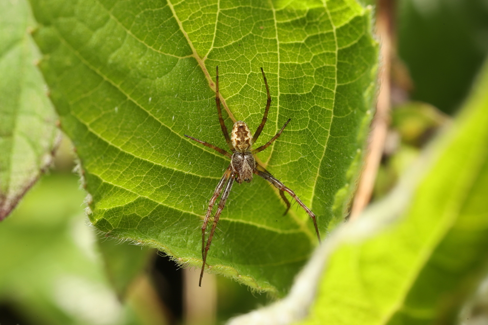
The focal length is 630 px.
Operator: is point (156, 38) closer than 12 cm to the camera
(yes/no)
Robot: Yes.
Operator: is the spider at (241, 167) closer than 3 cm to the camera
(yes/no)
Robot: No.
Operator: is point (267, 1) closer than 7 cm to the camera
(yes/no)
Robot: Yes.
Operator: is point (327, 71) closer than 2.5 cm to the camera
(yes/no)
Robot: No.
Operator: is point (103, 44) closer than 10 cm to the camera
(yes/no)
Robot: Yes.
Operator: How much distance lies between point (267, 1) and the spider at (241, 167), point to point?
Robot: 0.9 in.
